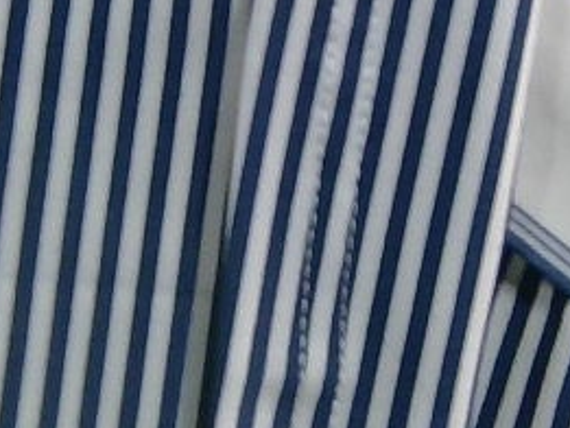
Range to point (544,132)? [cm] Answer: 16.3
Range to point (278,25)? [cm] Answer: 15.0
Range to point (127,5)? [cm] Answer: 15.1
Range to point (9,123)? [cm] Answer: 15.1
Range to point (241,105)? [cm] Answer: 15.1
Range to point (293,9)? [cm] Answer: 15.0
